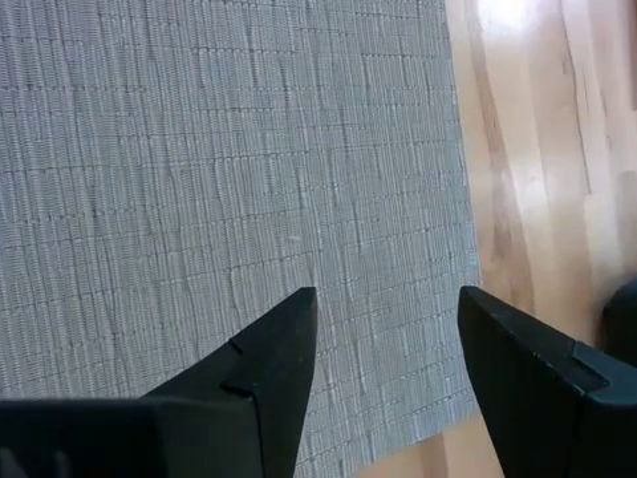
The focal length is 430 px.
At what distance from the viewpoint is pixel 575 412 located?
0.058 meters

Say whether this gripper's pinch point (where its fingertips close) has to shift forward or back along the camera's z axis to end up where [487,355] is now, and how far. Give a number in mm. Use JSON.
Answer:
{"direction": "back", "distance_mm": 22}

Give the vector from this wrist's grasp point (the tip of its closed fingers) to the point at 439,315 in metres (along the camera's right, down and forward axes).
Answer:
(0.059, 0.031, 0.165)

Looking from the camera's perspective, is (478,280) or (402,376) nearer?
(402,376)

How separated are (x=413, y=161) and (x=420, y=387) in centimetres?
14.2

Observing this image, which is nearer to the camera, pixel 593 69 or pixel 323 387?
pixel 323 387

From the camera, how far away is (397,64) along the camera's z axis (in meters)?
0.265

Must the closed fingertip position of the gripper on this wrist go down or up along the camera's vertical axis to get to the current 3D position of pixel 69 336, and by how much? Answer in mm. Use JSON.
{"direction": "down", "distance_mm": 23}

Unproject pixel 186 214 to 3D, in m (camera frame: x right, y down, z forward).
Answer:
(-0.063, -0.012, 0.212)

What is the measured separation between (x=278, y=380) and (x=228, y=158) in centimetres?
17.0

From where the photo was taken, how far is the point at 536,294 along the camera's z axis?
1.020 ft

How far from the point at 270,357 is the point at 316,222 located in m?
0.173

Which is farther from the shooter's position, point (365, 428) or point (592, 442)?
point (365, 428)

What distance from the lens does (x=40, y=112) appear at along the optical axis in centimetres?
19.1

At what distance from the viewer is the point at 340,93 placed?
9.75 inches

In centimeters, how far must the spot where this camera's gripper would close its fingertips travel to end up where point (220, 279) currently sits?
12.9

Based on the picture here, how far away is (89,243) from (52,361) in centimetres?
5.1

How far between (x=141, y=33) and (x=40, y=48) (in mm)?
41

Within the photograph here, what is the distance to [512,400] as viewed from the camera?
0.247 feet

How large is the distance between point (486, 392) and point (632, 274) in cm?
36.9

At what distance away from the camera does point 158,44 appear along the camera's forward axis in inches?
8.29

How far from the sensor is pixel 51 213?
0.191m

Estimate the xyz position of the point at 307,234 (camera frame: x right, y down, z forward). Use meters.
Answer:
(-0.005, -0.003, 0.236)

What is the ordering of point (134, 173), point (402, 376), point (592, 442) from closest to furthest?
point (592, 442)
point (134, 173)
point (402, 376)

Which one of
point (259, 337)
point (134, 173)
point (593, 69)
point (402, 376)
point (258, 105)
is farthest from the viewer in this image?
point (593, 69)

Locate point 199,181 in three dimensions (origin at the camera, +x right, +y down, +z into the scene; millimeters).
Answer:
(-57, -28, 215)

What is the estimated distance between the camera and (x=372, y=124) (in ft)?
0.839
